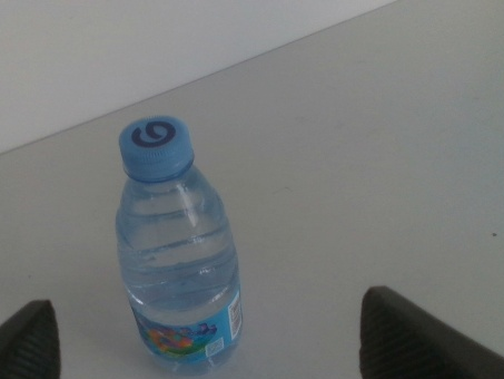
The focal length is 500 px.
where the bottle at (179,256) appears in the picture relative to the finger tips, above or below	above
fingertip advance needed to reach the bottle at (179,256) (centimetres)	12.6
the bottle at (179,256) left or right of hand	left
